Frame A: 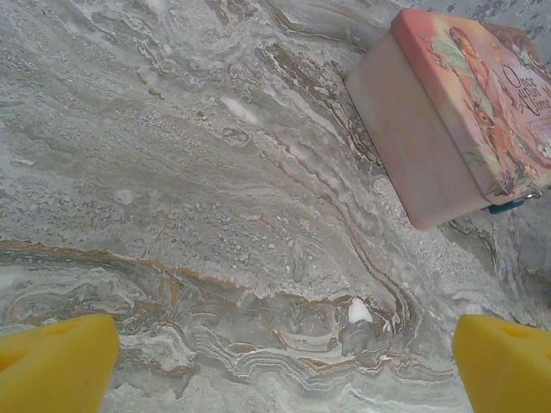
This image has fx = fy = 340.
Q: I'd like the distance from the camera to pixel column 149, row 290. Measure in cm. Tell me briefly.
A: About 19.0 cm from the camera.
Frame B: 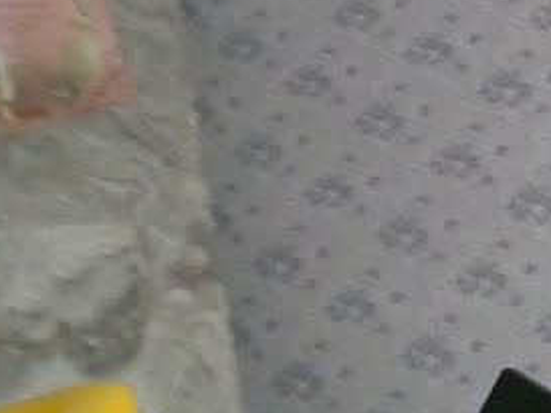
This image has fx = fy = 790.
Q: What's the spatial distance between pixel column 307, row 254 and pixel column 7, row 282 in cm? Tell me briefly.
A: Somewhere around 36.6 cm.
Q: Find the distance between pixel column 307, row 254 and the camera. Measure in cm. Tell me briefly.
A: 80.2 cm.
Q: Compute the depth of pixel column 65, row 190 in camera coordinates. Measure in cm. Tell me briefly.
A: 55.6 cm or so.
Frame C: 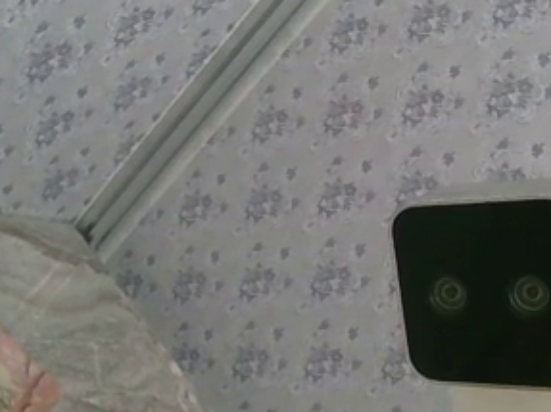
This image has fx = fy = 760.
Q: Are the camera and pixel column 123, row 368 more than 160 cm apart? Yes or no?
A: No.
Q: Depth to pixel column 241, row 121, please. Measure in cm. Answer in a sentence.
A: The camera is 86.0 cm from pixel column 241, row 121.
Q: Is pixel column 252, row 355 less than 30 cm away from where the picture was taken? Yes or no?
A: No.
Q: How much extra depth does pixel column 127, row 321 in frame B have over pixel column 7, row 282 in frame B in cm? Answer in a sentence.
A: It's 10.9 cm farther away.
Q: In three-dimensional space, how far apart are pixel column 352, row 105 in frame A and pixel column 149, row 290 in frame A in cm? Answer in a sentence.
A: I'd say 25.5 cm.
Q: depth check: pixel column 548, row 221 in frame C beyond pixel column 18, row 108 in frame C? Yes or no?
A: No.
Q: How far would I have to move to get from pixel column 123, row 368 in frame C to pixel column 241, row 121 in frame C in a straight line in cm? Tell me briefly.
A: Best guess: 30.6 cm.
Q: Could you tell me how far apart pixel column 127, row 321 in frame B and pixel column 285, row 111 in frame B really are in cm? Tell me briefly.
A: Close to 31.2 cm.
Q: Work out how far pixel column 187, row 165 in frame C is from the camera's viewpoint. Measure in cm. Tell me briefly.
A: Roughly 88.6 cm from the viewpoint.
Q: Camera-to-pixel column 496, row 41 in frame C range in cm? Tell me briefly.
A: 73.4 cm, roughly.
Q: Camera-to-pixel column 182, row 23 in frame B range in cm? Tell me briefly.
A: Depth: 79.4 cm.
